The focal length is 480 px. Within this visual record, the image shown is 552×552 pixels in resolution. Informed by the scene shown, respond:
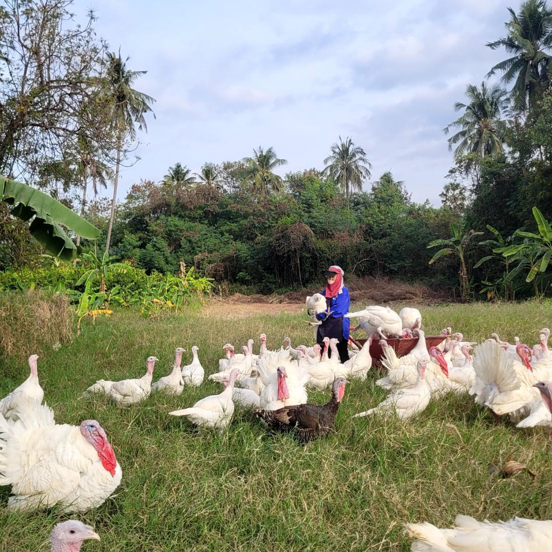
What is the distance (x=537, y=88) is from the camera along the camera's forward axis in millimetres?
26531

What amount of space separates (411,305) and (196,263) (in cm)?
1247

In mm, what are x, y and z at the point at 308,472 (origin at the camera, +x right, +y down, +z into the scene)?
(253, 1518, 3715)

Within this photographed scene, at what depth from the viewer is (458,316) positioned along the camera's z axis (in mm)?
11250

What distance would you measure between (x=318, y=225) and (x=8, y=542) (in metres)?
22.8

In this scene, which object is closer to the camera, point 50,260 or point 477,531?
point 477,531

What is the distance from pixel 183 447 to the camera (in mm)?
4133

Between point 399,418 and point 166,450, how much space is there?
2258 mm

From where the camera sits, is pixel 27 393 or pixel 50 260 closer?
pixel 27 393

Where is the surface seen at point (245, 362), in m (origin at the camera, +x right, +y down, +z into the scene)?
(-0.46, 1.28, 7.10)

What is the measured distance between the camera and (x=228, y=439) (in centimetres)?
441

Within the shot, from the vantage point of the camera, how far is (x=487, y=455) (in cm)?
410

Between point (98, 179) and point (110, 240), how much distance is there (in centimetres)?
1908

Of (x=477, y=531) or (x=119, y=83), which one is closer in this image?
(x=477, y=531)

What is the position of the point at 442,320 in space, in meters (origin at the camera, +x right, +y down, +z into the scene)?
(3.82, 1.02, 11.01)

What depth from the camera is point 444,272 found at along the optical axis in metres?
22.0

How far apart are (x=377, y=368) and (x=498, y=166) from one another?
15.7 metres

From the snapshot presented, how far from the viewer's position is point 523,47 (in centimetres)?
2684

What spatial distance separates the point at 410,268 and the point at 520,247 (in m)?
9.28

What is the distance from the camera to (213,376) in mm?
6184

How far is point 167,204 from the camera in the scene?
93.5 feet

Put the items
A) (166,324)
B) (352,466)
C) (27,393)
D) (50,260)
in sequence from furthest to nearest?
(50,260) → (166,324) → (27,393) → (352,466)

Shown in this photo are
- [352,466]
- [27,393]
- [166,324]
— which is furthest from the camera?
[166,324]
